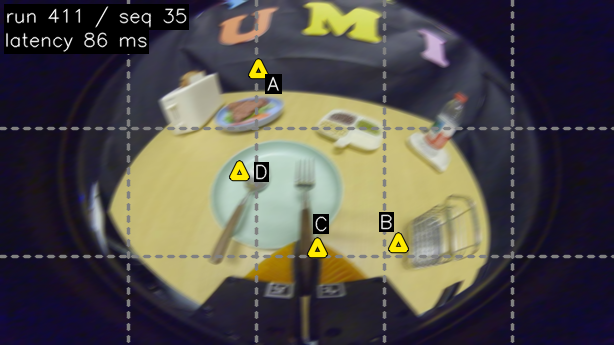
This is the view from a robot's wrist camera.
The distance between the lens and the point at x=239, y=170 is 26.9 cm.
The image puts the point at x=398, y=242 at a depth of 20.3 cm.
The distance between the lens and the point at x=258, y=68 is 53.9 cm.
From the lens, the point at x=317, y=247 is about 12.2 cm away.
